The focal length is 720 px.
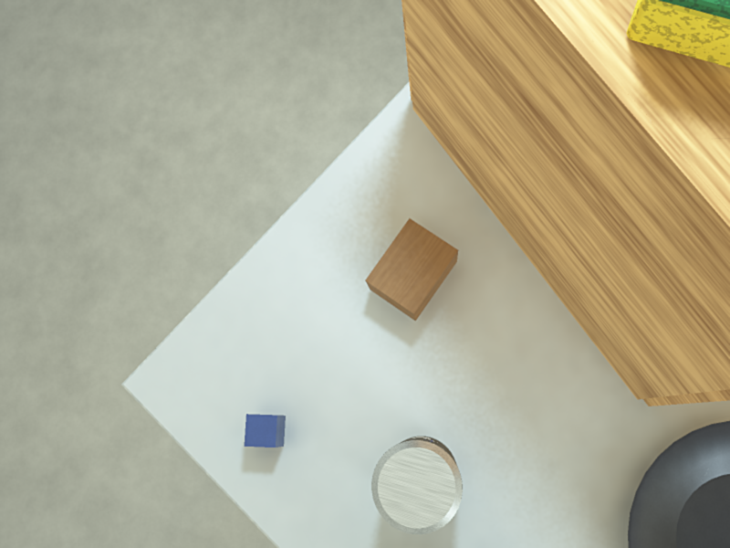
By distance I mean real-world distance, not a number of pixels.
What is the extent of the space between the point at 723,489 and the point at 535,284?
0.649ft

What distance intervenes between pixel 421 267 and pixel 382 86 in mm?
922

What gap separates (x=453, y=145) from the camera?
0.564m

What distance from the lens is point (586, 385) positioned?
549 mm

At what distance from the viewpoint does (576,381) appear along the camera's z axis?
550 millimetres

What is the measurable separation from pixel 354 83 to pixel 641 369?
3.374 ft

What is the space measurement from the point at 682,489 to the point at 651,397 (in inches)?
2.93

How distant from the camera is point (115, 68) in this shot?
4.780 feet

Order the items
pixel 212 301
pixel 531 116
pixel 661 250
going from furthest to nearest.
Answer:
pixel 212 301 > pixel 531 116 > pixel 661 250

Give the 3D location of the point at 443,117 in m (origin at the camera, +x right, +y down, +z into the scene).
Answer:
(0.058, -0.116, 0.536)

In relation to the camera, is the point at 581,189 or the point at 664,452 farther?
the point at 664,452

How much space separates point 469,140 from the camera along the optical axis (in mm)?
513

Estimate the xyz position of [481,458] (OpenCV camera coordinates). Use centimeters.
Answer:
(8.8, 13.9, 54.6)

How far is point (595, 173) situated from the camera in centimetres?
35.2

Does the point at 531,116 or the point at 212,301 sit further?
the point at 212,301

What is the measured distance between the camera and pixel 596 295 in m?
0.473

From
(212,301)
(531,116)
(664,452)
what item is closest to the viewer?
(531,116)

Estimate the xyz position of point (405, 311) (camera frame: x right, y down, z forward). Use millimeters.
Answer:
(31, 29, 557)

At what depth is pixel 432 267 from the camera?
53.8 centimetres

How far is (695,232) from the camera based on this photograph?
29.8 cm

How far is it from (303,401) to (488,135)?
0.820 feet

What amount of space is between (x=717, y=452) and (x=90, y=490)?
3.618 ft
